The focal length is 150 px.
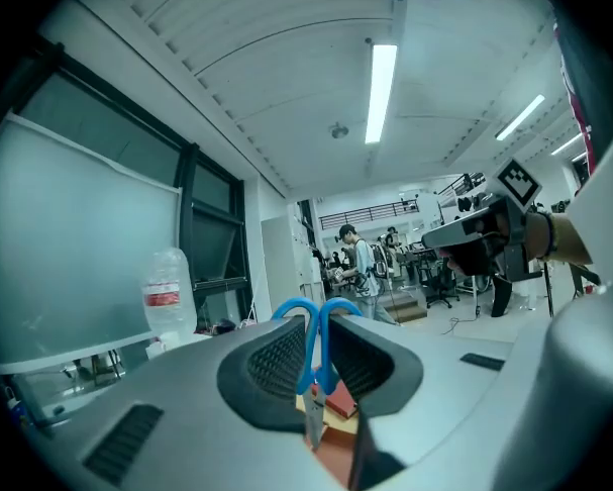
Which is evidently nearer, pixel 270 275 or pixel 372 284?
pixel 372 284

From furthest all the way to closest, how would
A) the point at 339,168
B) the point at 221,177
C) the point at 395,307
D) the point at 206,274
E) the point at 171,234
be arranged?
the point at 339,168 → the point at 395,307 → the point at 221,177 → the point at 206,274 → the point at 171,234

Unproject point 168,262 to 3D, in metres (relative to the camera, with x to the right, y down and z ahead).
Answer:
(-0.642, 0.079, 0.571)

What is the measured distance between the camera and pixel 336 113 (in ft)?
4.737

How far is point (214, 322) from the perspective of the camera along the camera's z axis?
65.75 inches

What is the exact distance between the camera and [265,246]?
193.4 centimetres

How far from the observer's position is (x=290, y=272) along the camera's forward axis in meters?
1.823

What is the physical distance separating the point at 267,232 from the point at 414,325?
2.442 meters

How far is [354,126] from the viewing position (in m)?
1.660

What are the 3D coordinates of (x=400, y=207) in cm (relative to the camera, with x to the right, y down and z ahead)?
(302.5, -122.1, 437.3)

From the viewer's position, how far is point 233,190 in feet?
6.786

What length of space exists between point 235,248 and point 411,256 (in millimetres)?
3681

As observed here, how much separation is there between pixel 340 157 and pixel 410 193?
3.714 m

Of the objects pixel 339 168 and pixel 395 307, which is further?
pixel 339 168

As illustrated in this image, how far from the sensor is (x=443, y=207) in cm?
245.2

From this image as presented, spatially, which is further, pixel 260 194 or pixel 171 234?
pixel 260 194

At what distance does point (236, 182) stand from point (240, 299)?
5.475 ft

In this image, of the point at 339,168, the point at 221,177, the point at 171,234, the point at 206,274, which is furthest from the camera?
the point at 339,168

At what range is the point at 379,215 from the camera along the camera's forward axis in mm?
4419

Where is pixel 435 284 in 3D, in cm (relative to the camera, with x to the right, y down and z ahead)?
(221.3, 68.0, 210.9)

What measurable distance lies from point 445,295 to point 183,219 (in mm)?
3904

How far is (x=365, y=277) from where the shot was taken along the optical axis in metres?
1.627

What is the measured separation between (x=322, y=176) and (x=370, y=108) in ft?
5.816
